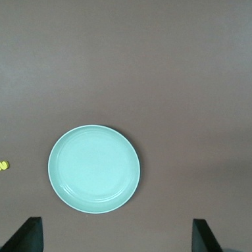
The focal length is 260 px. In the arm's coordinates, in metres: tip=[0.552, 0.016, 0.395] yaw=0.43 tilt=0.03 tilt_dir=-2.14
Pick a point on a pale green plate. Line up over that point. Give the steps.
Pale green plate: at (95, 169)
Where the gripper would land: (135, 134)
Offset right in the image ≈ -0.090 m
Offset up in the image ≈ -0.077 m
Image right, in the arm's axes = (cos(yaw), sin(yaw)) = (cos(0.43), sin(0.43)) = (0.909, 0.417)
Image up, in the arm's axes = (-sin(yaw), cos(yaw)) = (-0.417, 0.909)
Move = offset right × image right + offset up × image up = -0.090 × (0.909, 0.417) + (-0.077) × (-0.417, 0.909) = (-0.050, -0.108) m
New position = tip + move = (0.552, 0.016) + (-0.050, -0.108) = (0.502, -0.092) m
Distance to move = √((-0.050)² + (-0.108)²) = 0.119 m
Already lined up (within 0.02 m)? 0.119 ≥ 0.02, so no
